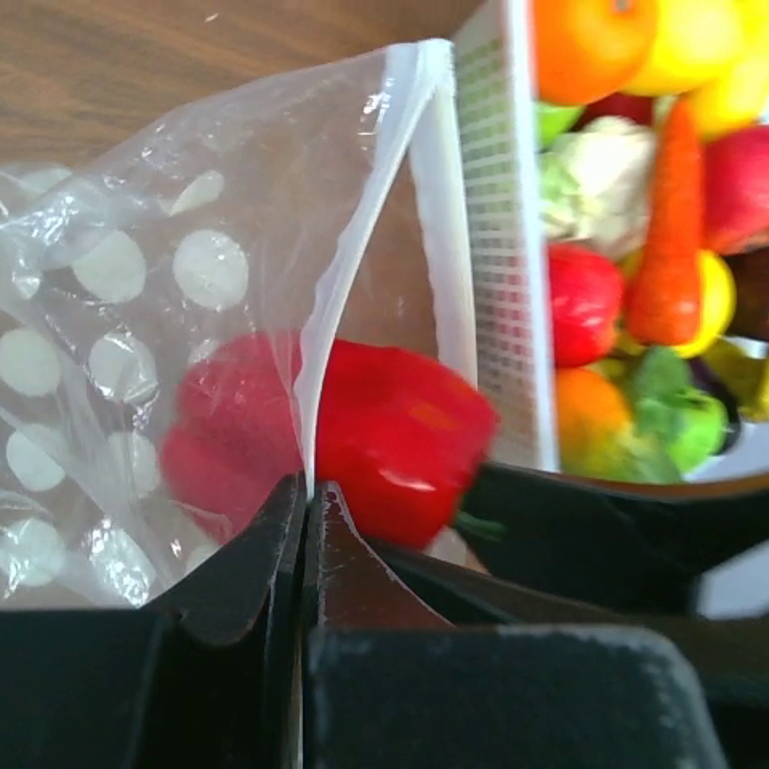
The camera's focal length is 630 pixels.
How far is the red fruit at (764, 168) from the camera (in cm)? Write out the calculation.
Real span ≈ 7.0 cm
Edge pixels: (762, 244), (766, 125)
Span in pixels = √((766 - 762)² + (244 - 125)²) = 119 px
Depth = focal length · real span / span in pixels = 630 · 7.0 / 119 = 37.1 cm
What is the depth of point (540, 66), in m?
0.312
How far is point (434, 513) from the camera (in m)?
0.156
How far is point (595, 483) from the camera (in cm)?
19.5
